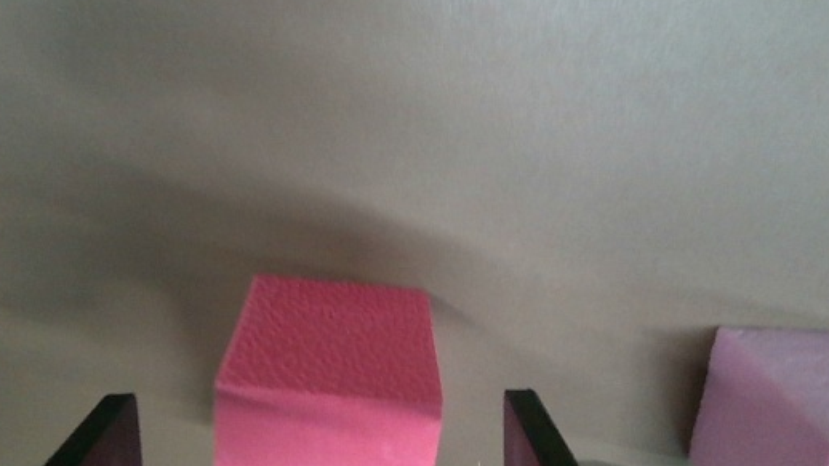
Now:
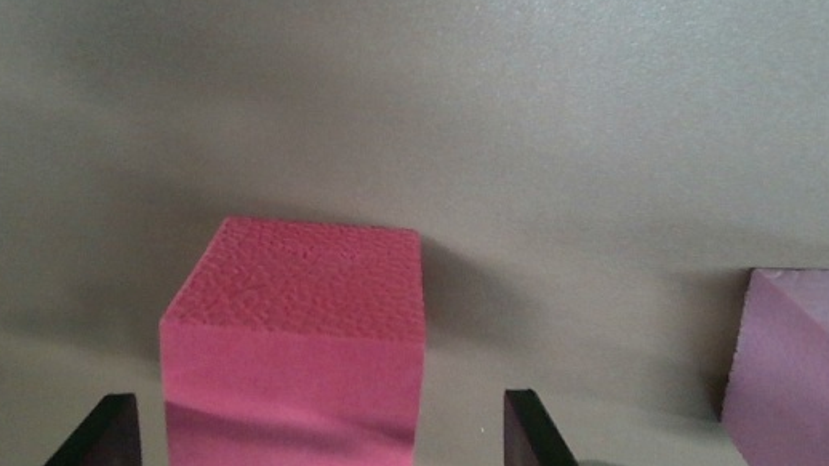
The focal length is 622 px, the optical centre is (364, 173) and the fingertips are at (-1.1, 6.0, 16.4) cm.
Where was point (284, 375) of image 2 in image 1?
[322, 431]
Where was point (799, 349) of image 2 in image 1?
[756, 401]
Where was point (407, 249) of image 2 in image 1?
[419, 310]
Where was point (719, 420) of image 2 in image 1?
[687, 457]
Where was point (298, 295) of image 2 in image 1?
[330, 357]
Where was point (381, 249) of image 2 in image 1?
[397, 310]
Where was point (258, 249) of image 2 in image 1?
[288, 309]
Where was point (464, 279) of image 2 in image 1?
[465, 331]
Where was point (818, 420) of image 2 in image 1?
[770, 463]
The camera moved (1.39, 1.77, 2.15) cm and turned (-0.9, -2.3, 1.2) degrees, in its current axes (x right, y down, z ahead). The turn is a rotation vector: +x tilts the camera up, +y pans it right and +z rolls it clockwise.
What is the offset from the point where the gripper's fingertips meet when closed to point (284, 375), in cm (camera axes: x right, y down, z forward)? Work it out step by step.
Match in image 1: (322, 431)
Lens distortion: small
With the camera's turn undone = (322, 431) rotated by (0.9, 2.3, -1.2) degrees = (352, 420)
Parallax in x = 352 - 284 = 68 px
Pixels from centre = 352 - 364 = -12 px
Depth = (focal length * move right - pixels from centre * move ahead) / parallax = (622 * 1.39 - (-12) * 2.15) / 68 = (864.58 - (-25.8)) / 68 = 890.38 / 68 = 13.1 cm
Right of the camera = (x - centre x) * depth / focal length = (284 - 364) * 13.1 / 622 = -1.7 cm
Down from the camera = (y - centre y) * depth / focal length = (375 - 173) * 13.1 / 622 = 4.3 cm
From the fingertips = (right, down, depth) - fingertips = (-1.7, 4.3, 13.1) - (-1.1, 6.0, 16.4) = (-0.6, -1.7, -3.3) cm
Is that point where the fingertips would close? no
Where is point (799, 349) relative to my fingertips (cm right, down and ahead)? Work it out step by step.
Match in image 1: (756, 401)
Lens distortion: small
With the camera's turn undone = (756, 401) rotated by (0.9, 2.3, -1.2) degrees = (794, 387)
Parallax in y = 387 - 349 = 38 px
Pixels from centre = 387 - 173 = 214 px
Depth = (focal length * move down - pixels from centre * move ahead) / parallax = (622 * 1.77 - 214 * 2.15) / 38 = (1100.94 - 460.1) / 38 = 640.84 / 38 = 16.9 cm
Right of the camera ≈ 12.0 cm
Down from the camera ≈ 4.8 cm
From the fingertips = (right, down, depth) - fingertips = (12.0, 4.8, 16.9) - (-1.1, 6.0, 16.4) = (13.1, -1.2, 0.5) cm
Is that point where the fingertips would close? no
